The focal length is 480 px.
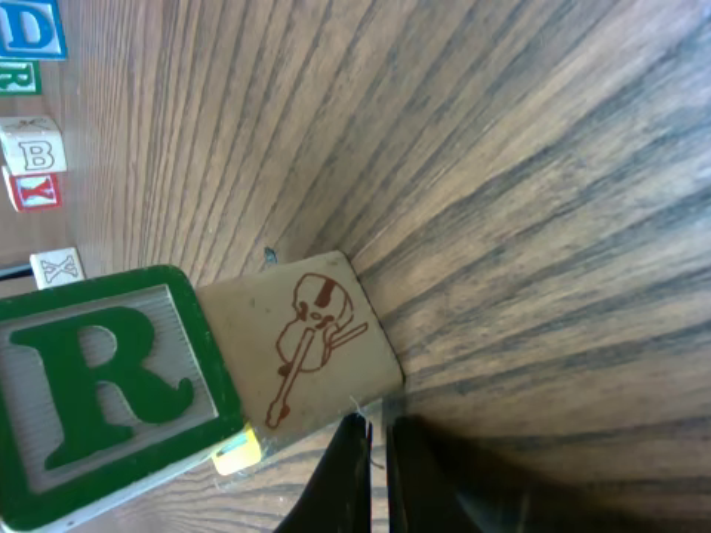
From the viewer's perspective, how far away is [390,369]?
9.1 centimetres

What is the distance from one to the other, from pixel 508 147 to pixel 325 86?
43 mm

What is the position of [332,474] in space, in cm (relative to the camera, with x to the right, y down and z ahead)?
(-0.3, 3.0, 7.0)

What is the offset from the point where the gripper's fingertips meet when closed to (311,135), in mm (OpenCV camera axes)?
(-16, -61, 5)

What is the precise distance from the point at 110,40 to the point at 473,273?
0.615 feet

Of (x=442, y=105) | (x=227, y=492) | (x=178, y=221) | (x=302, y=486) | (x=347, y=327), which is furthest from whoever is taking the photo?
(x=227, y=492)

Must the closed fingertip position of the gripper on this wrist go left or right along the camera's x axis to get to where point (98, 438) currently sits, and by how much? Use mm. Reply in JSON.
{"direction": "left", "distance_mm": 41}

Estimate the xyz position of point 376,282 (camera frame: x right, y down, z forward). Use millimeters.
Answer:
(4, 3, 93)

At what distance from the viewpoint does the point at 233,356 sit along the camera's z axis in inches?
3.11

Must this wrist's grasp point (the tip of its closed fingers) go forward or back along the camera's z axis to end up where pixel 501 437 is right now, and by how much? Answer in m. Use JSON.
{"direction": "back", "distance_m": 0.019}

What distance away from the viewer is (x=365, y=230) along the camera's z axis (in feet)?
0.302

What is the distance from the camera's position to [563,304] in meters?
0.062

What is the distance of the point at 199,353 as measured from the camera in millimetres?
76

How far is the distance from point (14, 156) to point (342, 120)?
0.317m

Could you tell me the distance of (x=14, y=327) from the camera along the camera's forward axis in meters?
0.067

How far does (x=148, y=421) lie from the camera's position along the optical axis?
0.226 ft

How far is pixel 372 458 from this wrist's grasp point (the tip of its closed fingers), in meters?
0.016

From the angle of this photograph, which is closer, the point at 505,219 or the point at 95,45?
the point at 505,219

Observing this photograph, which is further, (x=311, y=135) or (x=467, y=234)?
(x=311, y=135)

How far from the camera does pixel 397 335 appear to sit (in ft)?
0.300

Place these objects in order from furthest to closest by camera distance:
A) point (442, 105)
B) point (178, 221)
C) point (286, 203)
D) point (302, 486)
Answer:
point (178, 221)
point (302, 486)
point (286, 203)
point (442, 105)

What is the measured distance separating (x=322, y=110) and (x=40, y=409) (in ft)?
0.218

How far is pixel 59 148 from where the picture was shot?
13.09 inches

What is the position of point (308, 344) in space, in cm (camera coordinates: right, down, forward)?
(-0.8, 1.4, 8.6)

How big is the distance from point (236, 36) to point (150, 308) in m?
0.072

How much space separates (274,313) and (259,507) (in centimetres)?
12.6
